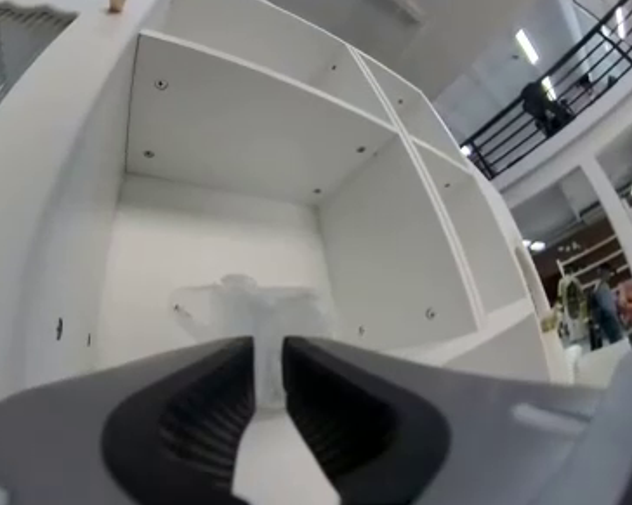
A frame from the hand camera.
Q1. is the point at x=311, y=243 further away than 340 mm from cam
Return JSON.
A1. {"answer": true}

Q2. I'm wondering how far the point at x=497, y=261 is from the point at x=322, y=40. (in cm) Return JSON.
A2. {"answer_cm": 62.1}

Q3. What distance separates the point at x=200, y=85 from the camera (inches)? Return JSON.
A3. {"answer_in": 9.6}

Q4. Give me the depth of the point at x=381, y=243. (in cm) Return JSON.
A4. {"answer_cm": 42.7}

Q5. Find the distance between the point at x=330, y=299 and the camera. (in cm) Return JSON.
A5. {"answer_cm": 50.5}

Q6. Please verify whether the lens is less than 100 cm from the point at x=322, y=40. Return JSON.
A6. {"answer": true}

